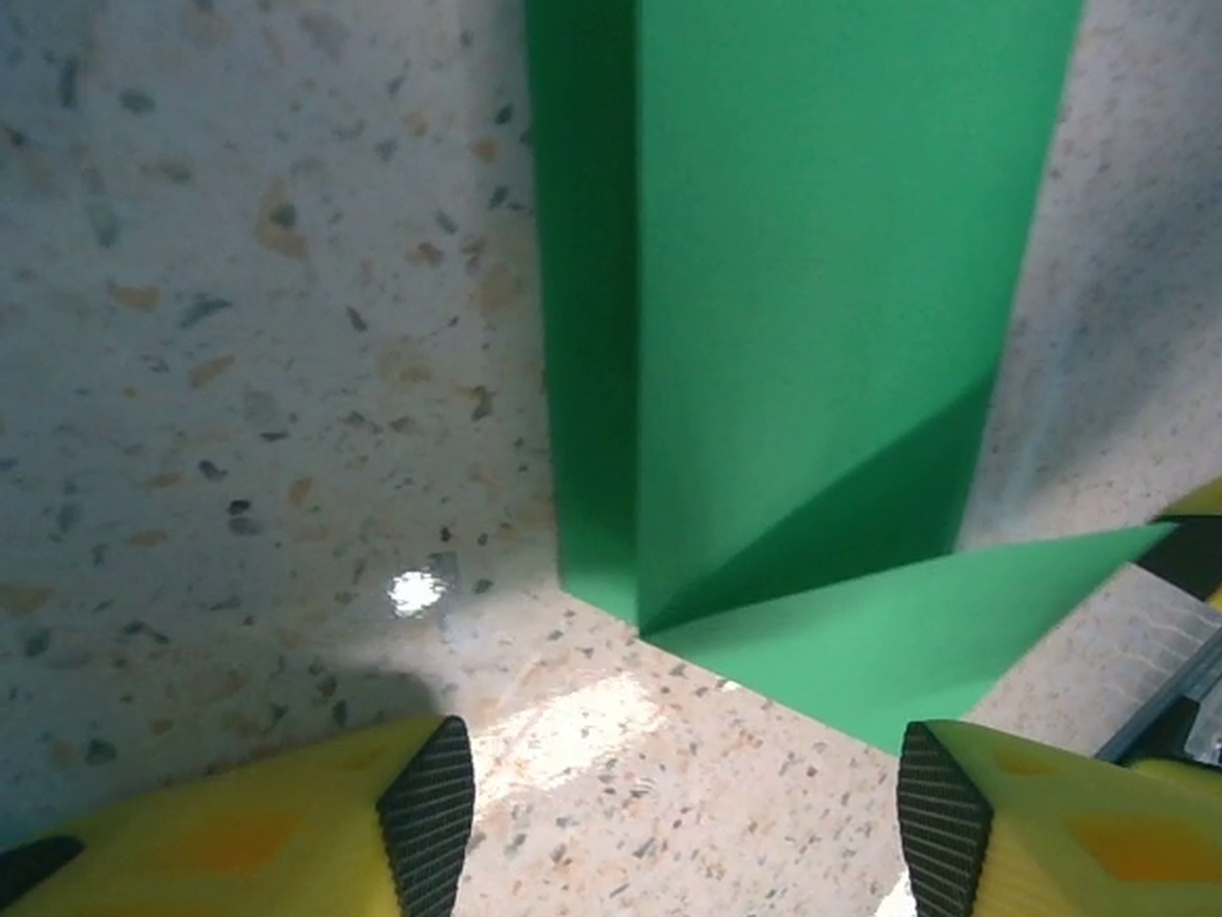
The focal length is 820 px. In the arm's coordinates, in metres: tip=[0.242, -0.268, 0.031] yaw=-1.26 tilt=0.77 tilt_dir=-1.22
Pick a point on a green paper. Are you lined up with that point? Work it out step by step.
Green paper: at (791, 154)
Spot straight below the gripper: (576, 673)
Gap right in the picture ≈ 0.030 m
Gap up in the picture ≈ 0.062 m
Picture right, in the arm's axes = (cos(yaw), sin(yaw)) = (cos(-1.26), sin(-1.26)) = (0.306, -0.952)
Picture up, in the arm's axes = (-sin(yaw), cos(yaw)) = (0.952, 0.306)
Move = gap right × picture right + gap up × picture up = 0.030 × (0.306, -0.952) + 0.062 × (0.952, 0.306) = (0.068, -0.010) m
Target = tip + move = (0.242, -0.268) + (0.068, -0.010) = (0.310, -0.278) m
Length of the move = √(0.068² + (-0.010)²) = 0.069 m
Lined up (within 0.02 m)? 0.069 ≥ 0.02, so no
